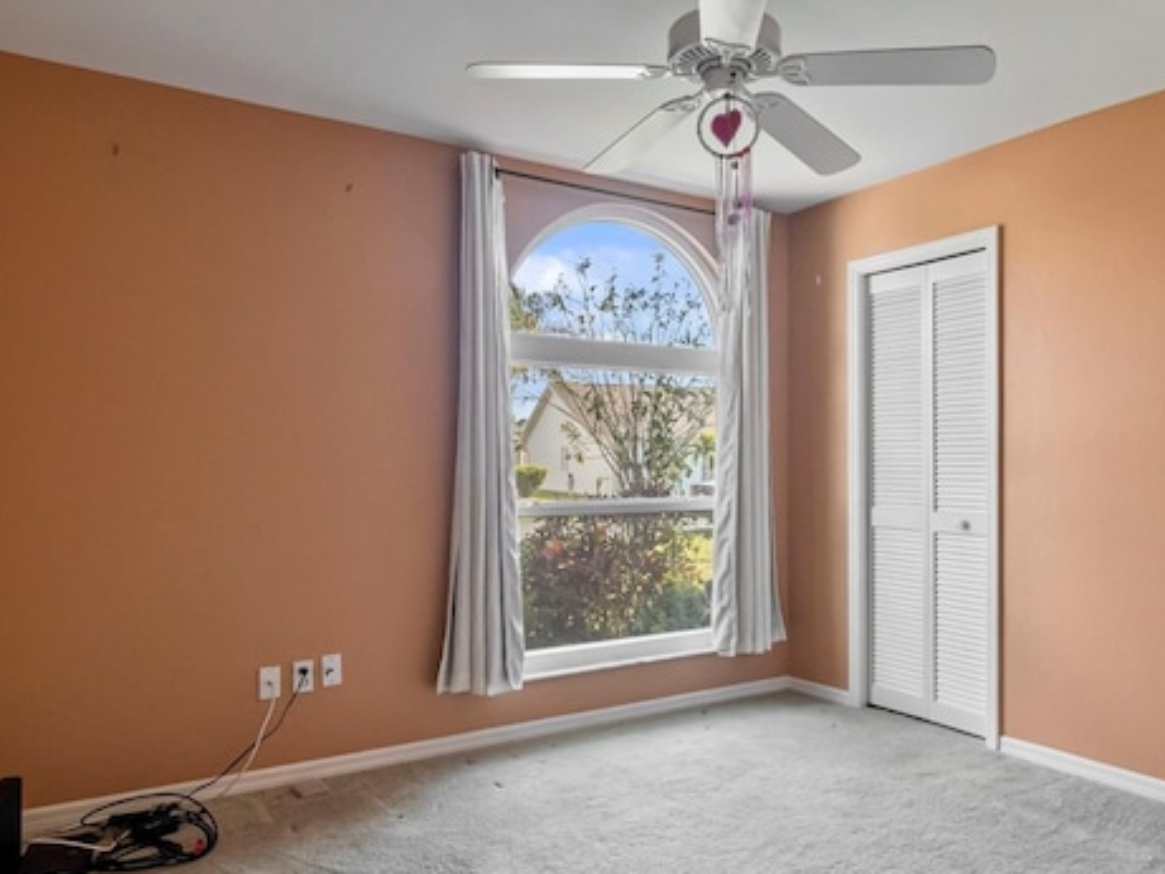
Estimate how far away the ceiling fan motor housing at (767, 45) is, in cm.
233.8
